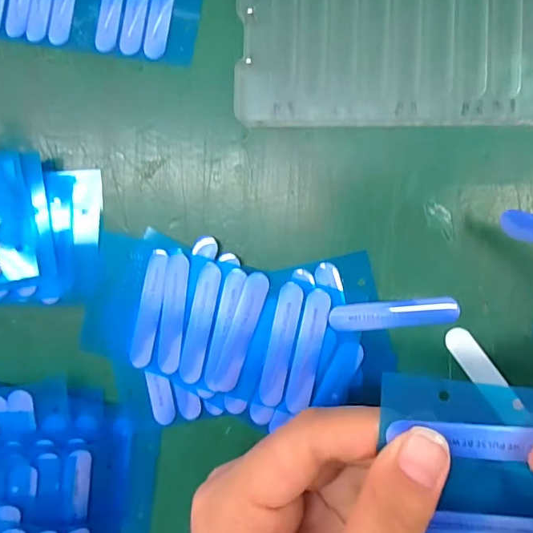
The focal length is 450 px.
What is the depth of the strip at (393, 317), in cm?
18.2
